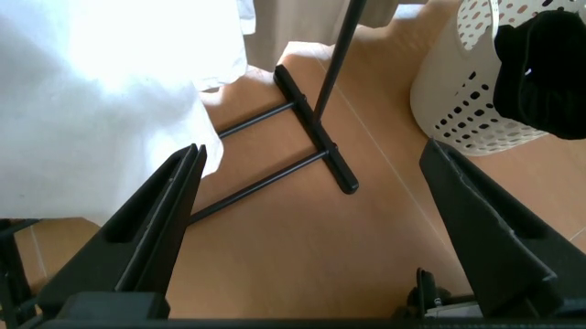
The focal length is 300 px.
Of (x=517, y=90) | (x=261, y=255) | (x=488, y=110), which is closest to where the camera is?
(x=517, y=90)

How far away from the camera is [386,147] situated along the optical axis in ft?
2.674

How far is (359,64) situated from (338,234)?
51.9 cm

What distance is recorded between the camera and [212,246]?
2.277 feet

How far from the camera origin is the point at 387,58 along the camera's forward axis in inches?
36.48

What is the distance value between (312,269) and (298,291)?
0.059 meters

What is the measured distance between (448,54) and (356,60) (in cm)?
32.8

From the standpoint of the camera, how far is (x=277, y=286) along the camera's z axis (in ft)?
2.214

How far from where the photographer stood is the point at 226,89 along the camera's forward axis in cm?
84.0

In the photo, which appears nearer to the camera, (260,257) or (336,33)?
(260,257)

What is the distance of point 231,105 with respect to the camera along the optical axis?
32.45 inches

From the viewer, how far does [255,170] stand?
76.3 cm

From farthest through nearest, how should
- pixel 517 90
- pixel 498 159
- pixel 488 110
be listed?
pixel 498 159, pixel 488 110, pixel 517 90

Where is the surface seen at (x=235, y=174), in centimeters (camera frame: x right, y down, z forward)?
(-13.8, 2.4, 75.5)

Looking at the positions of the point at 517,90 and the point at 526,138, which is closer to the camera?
the point at 517,90

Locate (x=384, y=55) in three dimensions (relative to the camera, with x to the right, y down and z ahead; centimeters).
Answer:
(29.1, -34.2, 93.0)

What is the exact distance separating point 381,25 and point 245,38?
45.2 centimetres

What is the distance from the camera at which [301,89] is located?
860 millimetres

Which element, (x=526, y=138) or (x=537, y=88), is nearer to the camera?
(x=537, y=88)

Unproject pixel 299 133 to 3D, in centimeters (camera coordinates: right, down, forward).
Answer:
(2.5, -8.3, 80.8)

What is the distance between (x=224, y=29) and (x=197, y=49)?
0.045 meters

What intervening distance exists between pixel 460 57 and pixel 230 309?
2.329 feet

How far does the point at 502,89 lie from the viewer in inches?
18.90
